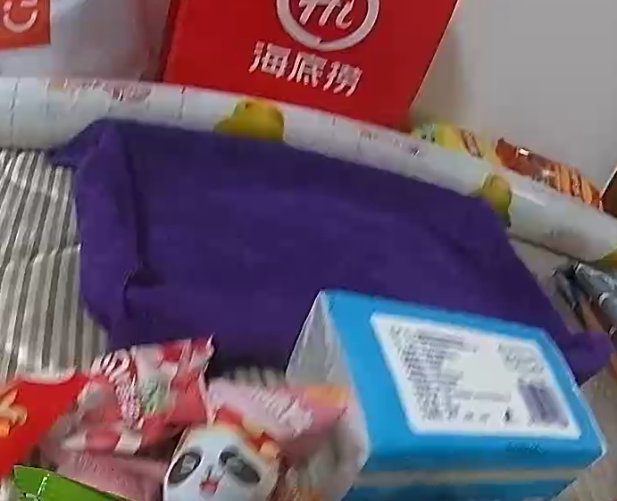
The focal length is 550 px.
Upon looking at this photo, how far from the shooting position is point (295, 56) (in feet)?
1.503

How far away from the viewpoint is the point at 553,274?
537 mm

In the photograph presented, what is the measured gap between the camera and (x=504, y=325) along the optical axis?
294 millimetres

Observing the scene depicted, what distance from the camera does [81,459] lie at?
0.171 metres

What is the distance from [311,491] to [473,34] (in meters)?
0.587

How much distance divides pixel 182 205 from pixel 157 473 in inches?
8.80

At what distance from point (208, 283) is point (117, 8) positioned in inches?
9.45

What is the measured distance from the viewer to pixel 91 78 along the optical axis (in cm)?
39.9

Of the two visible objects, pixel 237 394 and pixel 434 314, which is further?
pixel 434 314

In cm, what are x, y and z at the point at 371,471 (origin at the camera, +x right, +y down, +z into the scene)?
(2.6, 8.3, 19.9)

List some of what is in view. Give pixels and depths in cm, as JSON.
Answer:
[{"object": "blue box", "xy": [453, 408], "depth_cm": 22.2}]

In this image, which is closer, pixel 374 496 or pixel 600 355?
pixel 374 496

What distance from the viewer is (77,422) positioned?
182 mm

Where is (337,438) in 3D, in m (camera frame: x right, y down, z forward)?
(0.013, 0.075, 0.214)

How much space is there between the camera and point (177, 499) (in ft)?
0.547

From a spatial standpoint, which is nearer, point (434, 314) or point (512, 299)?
point (434, 314)

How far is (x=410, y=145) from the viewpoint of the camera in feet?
1.580

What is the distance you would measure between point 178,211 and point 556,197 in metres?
0.418
